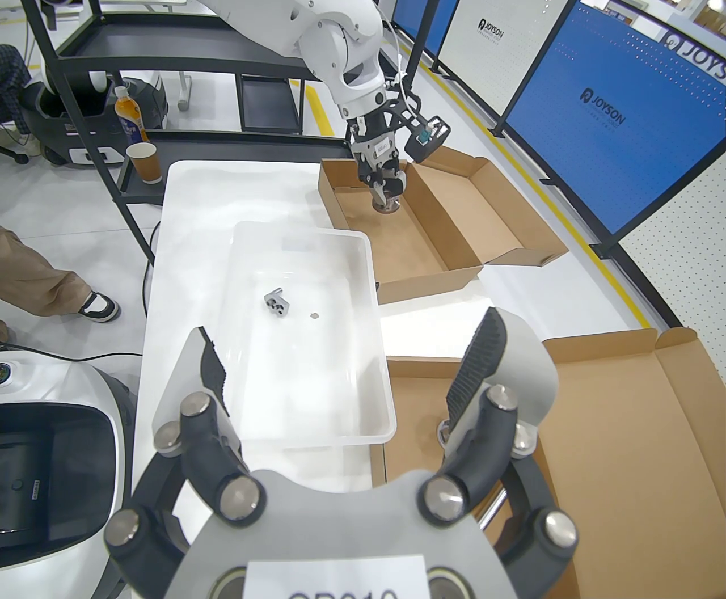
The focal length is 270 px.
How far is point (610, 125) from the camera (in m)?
1.544
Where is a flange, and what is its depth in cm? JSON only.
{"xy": [387, 206], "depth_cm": 53.4}
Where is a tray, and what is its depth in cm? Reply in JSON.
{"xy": [363, 249], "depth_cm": 40.8}
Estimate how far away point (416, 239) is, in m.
0.567
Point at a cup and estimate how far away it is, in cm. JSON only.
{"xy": [142, 162], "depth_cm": 75.0}
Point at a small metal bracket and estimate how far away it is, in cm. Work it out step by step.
Position in the image: (275, 301)
Edges: (271, 291), (283, 316)
Size in the image = √((283 − 271)² + (316 − 291)²) = 28 px
Actual size ≈ 4.5 cm
Distance = focal length × actual size / size in the image = 270 × 4.5 / 28 = 43.4 cm
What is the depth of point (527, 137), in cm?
208.2
